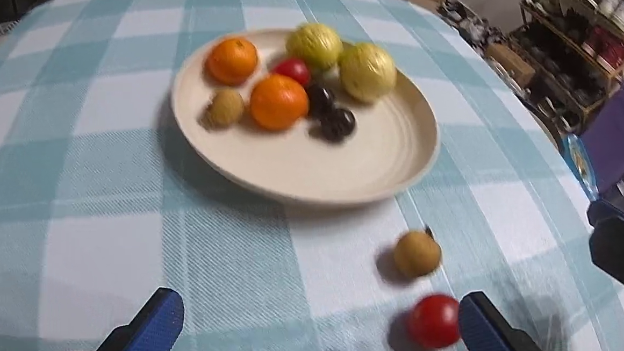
the tan fruit at pixel <417, 255> grip opening: 28 mm
larger camera distance the tomato at pixel <434, 321> or the tan fruit at pixel <417, 255>: The tan fruit
range the tan fruit at pixel <417, 255> to the tomato at pixel <434, 321>: 40 mm
